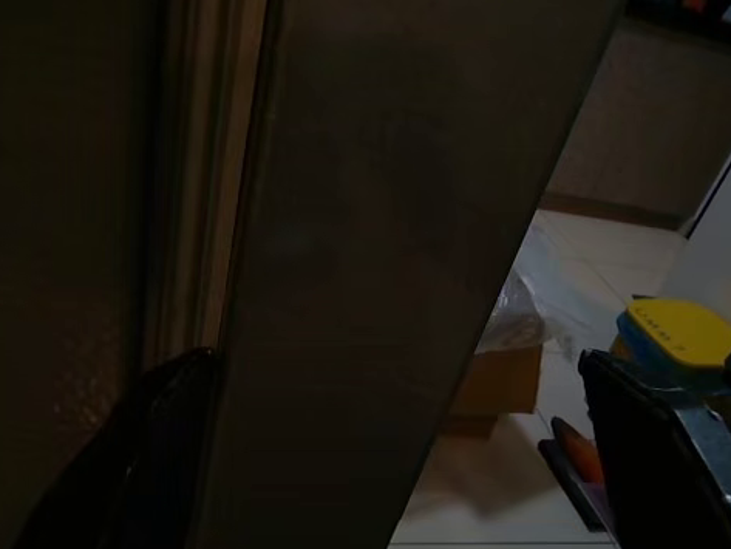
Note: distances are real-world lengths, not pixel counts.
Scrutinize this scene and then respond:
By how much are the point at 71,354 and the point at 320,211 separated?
0.171 ft

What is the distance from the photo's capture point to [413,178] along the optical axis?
93 millimetres

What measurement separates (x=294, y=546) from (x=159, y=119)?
100 mm

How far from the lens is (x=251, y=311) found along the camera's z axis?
104 millimetres

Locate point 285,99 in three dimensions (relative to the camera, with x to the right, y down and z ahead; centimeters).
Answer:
(-1.1, -2.4, 8.7)

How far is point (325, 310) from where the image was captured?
0.346ft

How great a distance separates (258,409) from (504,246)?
54mm

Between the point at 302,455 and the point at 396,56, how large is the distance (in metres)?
0.08

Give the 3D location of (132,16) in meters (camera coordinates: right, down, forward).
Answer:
(-0.030, -0.034, 0.080)

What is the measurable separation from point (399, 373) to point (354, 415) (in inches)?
0.49

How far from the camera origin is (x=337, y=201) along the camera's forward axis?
9.6cm

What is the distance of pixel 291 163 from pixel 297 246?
14 millimetres

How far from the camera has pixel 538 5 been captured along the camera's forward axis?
8.0cm

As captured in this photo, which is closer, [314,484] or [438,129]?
[438,129]

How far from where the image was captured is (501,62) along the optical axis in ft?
0.28

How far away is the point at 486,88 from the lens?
8.6 centimetres

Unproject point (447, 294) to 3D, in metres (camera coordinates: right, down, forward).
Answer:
(0.014, 0.003, 0.102)

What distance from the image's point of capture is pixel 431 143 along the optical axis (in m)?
0.09

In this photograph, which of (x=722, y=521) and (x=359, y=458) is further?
(x=359, y=458)

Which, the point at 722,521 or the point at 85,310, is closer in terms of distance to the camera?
the point at 722,521

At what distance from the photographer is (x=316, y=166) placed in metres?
0.09
